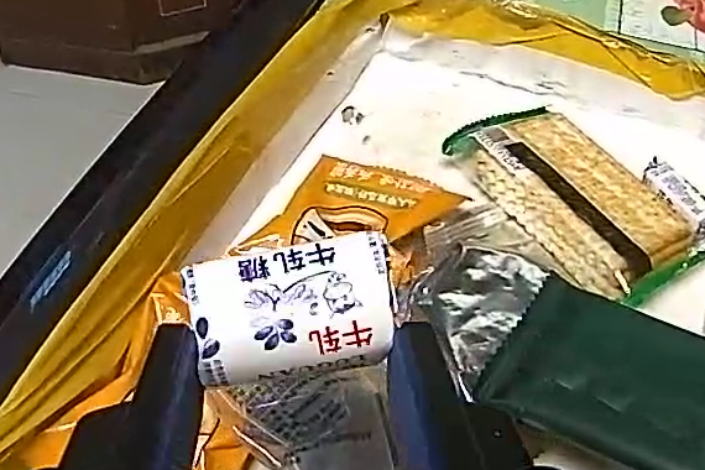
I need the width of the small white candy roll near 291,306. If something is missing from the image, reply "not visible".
2.0 cm
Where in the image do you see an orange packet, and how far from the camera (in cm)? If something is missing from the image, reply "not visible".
358,204, 28.2 cm
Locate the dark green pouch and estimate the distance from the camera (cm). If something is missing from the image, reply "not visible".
649,403, 18.3 cm
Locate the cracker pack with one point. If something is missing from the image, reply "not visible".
578,193
